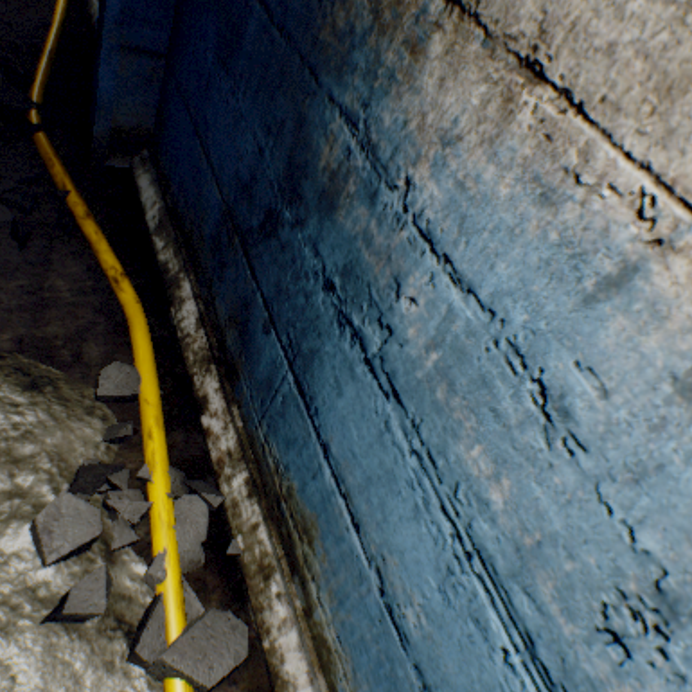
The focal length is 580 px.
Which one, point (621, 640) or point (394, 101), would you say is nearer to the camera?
point (621, 640)

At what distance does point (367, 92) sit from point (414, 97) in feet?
0.57

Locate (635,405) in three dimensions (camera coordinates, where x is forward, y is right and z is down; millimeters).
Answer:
(838, 379, 78)

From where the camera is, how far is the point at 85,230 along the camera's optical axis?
251 cm

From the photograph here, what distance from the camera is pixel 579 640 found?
931 mm

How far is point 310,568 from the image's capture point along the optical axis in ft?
5.40

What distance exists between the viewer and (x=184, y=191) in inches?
98.1

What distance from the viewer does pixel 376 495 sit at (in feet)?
4.44

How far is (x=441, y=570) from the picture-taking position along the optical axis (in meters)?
1.18

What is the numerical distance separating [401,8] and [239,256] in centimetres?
100

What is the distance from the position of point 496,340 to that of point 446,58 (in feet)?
1.75

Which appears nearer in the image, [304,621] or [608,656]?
[608,656]

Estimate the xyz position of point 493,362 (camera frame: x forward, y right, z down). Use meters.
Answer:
(1.04, 0.24, 0.03)

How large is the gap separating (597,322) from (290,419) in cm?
101

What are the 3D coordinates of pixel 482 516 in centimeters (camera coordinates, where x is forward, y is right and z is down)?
(108, 23, 30)

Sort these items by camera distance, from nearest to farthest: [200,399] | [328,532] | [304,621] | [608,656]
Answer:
[608,656]
[328,532]
[304,621]
[200,399]

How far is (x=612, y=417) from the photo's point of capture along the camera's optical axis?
2.84 feet

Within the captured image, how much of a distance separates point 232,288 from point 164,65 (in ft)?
4.58

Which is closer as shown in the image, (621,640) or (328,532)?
(621,640)

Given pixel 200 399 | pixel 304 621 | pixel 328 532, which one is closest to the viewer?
pixel 328 532

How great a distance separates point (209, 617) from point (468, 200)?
1.40m

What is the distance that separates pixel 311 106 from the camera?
151 centimetres

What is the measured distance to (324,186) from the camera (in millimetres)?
1479
